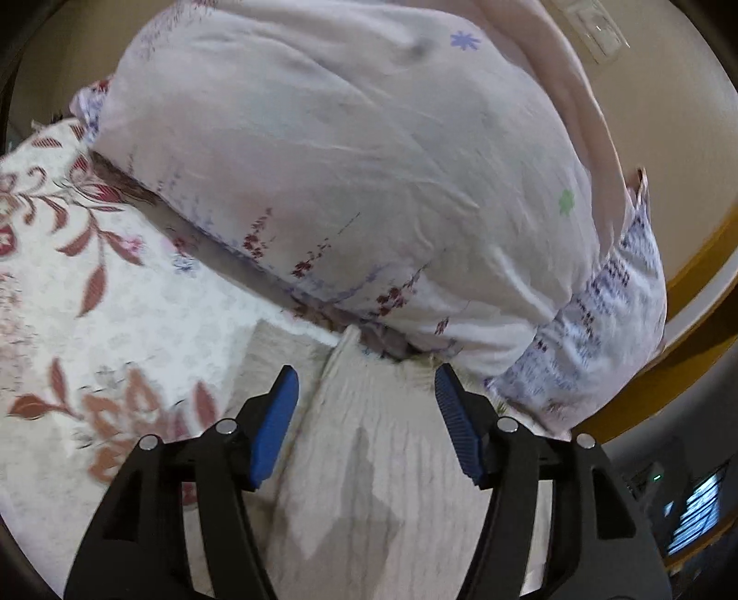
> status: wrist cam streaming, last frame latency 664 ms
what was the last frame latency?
664 ms
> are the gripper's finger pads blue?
Yes, both pads are blue.
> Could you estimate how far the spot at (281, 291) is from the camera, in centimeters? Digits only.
21.9
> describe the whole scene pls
Wide-angle view of a bed with a floral sheet and a large pale pillow with a flower print. A cream ribbed fabric item lies in front of the pillow, between the two fingers of a black gripper. A plain wall and a curved-looking wooden edge show on the right.
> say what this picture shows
A black gripper with blue pads is over a cream ribbed cloth on a bed, with a floral pillow just beyond it.
